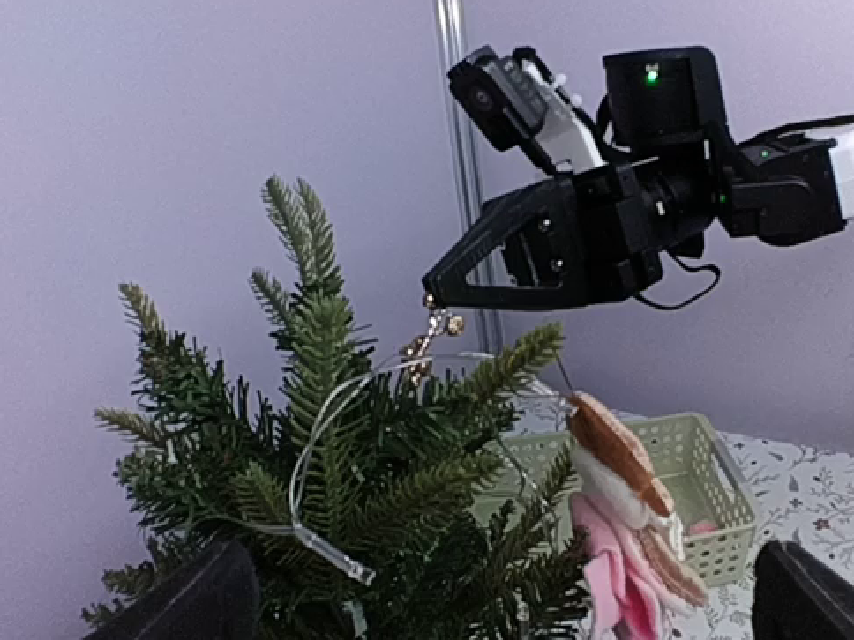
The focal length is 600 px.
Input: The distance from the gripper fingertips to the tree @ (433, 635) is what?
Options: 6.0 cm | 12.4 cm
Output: 12.4 cm
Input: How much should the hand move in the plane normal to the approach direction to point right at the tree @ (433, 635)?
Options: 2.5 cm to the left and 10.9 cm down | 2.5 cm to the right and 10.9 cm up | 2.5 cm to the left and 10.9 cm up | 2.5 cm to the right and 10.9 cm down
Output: 2.5 cm to the left and 10.9 cm down
